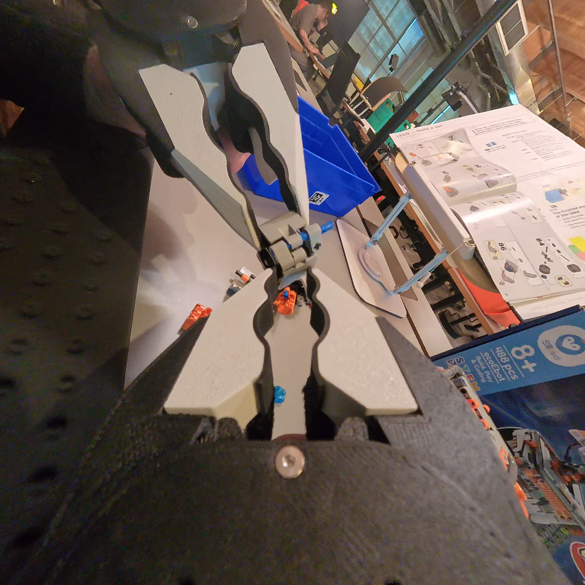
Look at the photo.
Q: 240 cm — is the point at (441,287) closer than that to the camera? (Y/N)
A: N
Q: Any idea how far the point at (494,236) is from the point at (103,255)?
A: around 46.8 cm
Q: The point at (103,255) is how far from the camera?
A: around 18.2 cm
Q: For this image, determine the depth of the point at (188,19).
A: around 12.2 cm
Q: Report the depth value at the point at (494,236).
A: around 35.4 cm
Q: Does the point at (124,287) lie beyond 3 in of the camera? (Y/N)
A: Y
